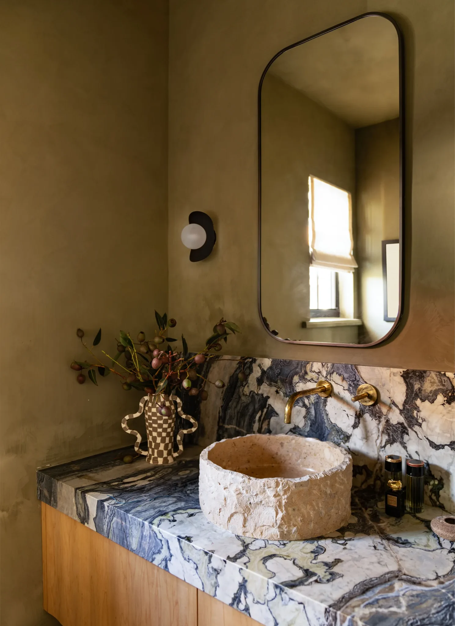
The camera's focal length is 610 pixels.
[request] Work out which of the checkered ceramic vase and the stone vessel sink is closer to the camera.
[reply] For the checkered ceramic vase versus the stone vessel sink, closer to the camera is the stone vessel sink.
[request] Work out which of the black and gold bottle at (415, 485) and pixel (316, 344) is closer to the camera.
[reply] For the black and gold bottle at (415, 485) versus pixel (316, 344), closer to the camera is the black and gold bottle at (415, 485).
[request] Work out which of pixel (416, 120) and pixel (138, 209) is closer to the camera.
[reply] For pixel (416, 120) versus pixel (138, 209), closer to the camera is pixel (416, 120).
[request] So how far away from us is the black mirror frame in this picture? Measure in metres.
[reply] From the viewpoint of this photo, the black mirror frame is 1.77 m away.
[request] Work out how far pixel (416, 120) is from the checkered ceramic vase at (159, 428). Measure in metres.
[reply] distance from pixel (416, 120) to the checkered ceramic vase at (159, 428) is roughly 1.23 m
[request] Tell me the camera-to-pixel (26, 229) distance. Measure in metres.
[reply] In camera coordinates, pixel (26, 229) has a depth of 1.94 m.
